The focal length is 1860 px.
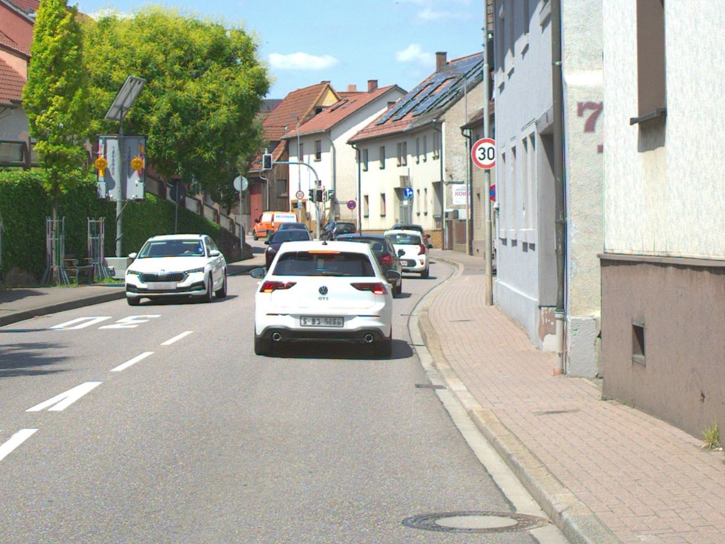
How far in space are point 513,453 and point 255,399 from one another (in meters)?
4.85

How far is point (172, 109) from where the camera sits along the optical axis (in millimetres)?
60912

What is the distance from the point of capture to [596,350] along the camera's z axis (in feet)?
65.0

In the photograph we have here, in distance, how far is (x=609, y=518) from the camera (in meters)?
9.71

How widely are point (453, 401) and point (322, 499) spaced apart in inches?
268

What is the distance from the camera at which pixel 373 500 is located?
11.0 meters

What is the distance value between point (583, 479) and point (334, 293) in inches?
447

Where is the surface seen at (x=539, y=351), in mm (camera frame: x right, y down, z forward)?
(2292, 1023, 24202)

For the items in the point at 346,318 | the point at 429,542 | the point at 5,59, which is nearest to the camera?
the point at 429,542

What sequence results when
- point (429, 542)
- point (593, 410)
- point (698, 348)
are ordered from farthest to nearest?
point (593, 410), point (698, 348), point (429, 542)

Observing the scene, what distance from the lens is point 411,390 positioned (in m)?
18.9

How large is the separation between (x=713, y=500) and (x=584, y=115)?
10.2 meters

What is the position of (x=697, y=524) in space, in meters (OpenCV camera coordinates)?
(1.68, 1.26, 9.37)

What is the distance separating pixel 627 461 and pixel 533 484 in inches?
26.8

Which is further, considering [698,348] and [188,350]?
[188,350]

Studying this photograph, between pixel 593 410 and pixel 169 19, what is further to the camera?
pixel 169 19

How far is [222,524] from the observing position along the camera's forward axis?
32.5 ft

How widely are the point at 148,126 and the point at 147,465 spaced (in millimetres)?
49202

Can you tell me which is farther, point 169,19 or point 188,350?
point 169,19

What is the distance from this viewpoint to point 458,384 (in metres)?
19.9

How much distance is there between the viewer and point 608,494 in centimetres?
1060

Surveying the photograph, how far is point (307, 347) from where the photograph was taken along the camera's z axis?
2273 cm

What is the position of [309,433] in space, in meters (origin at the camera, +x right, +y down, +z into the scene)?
(-0.42, 1.25, 14.57)
